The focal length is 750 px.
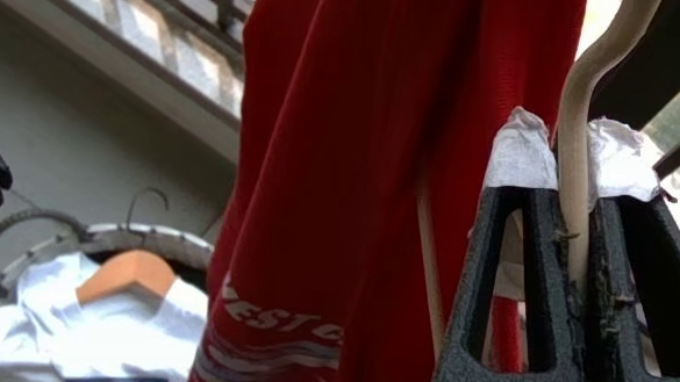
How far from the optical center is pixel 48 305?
106.0 cm

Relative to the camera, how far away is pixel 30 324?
41.19 inches

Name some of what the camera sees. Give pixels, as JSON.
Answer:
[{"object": "hanger", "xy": [567, 168]}]

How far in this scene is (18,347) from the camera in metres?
1.029

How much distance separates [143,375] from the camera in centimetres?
100.8

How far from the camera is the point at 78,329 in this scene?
1.045 meters

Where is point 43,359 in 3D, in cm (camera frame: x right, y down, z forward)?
(-35.4, 20.7, 101.8)

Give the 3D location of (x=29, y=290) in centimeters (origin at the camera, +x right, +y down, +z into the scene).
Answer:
(-39.0, 12.9, 107.2)

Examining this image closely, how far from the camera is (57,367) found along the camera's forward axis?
101.3 cm

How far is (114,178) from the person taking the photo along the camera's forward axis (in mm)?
1514

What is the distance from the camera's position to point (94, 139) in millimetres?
1542
